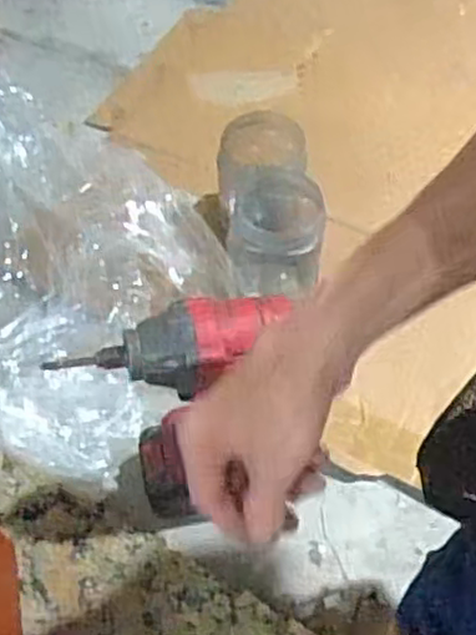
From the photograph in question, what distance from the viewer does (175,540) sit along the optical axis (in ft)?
2.322

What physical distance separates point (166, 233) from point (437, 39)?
568 millimetres

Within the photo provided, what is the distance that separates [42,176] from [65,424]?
31.4 cm

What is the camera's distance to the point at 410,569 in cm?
72.4

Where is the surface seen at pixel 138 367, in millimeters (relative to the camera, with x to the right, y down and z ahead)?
(-70, 36, 561)

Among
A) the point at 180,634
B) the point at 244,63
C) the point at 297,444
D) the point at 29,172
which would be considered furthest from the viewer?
the point at 244,63

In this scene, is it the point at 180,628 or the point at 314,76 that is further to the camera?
the point at 314,76

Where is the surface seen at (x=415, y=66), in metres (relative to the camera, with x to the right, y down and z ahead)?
(0.241, -0.338, 1.147)

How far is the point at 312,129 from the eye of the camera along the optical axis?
1.069 metres

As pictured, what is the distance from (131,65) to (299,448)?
864 mm

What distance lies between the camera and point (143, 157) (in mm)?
998

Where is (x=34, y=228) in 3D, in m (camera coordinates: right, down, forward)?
(-0.231, -0.099, 0.908)

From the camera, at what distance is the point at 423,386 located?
2.690ft

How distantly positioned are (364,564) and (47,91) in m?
0.734

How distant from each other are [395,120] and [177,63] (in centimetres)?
31.8

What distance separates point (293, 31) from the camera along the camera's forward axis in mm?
1203

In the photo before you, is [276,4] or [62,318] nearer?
[62,318]

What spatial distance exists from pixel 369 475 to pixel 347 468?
0.023 m

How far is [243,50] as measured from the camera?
119.1 cm

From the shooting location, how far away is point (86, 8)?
1.245 meters

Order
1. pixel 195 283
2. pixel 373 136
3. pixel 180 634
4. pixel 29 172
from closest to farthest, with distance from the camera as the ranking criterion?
pixel 180 634 → pixel 195 283 → pixel 29 172 → pixel 373 136

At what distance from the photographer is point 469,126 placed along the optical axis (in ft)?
3.575

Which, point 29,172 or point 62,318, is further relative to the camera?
point 29,172
